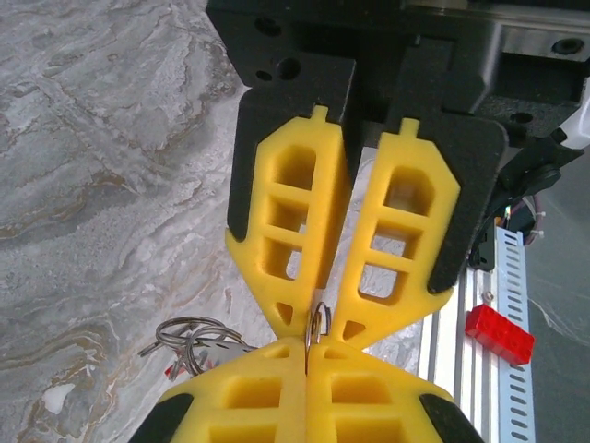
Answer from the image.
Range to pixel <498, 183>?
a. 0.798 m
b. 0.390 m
b

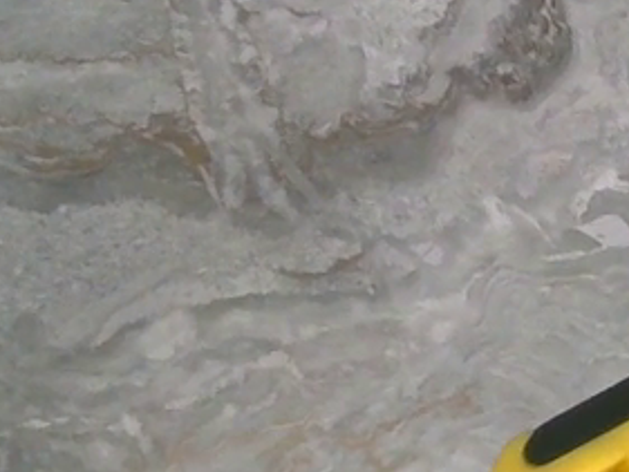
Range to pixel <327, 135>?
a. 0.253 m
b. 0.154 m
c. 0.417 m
c

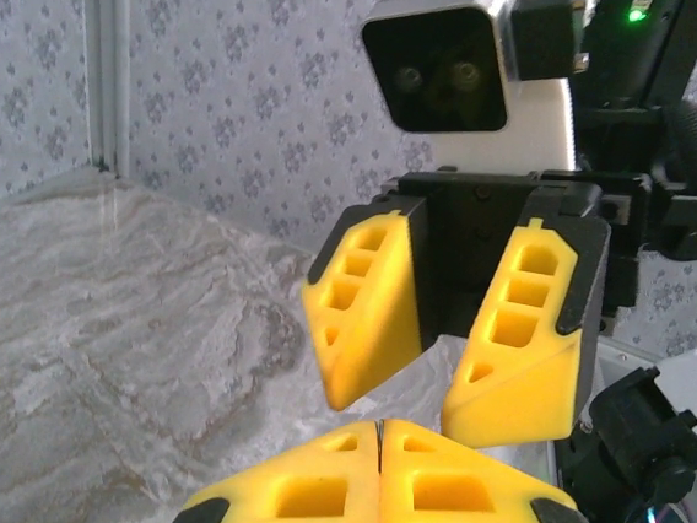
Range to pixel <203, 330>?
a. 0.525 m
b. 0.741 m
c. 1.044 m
a

